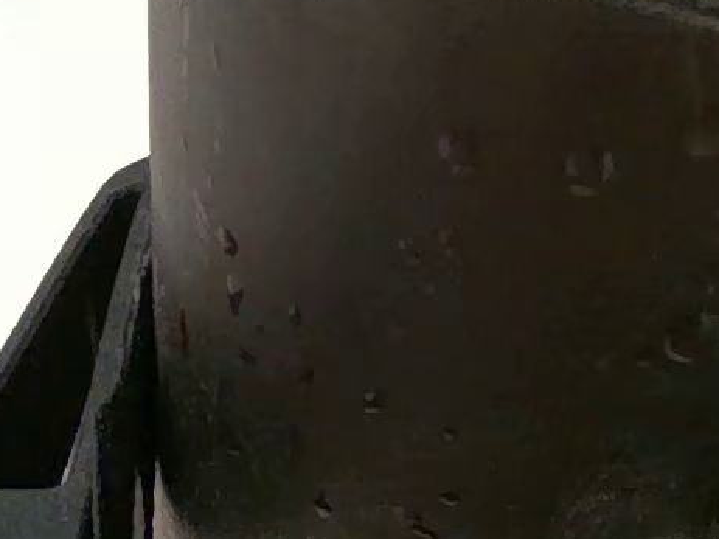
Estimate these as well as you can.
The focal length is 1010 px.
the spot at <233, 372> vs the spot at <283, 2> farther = the spot at <233, 372>
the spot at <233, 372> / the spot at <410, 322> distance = 0.020 meters
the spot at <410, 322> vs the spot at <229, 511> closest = the spot at <410, 322>
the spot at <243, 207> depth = 0.070 meters
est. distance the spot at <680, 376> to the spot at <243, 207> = 0.032 meters
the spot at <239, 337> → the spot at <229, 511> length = 0.022 meters
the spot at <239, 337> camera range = 0.078 meters
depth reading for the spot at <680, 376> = 0.067 meters
